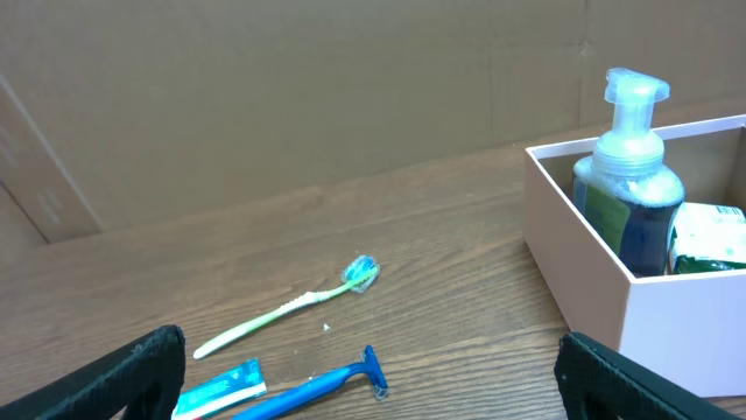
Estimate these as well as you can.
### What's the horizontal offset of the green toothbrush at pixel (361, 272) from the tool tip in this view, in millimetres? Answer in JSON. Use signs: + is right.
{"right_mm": -13}

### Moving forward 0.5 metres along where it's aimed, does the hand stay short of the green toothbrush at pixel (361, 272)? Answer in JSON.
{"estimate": false}

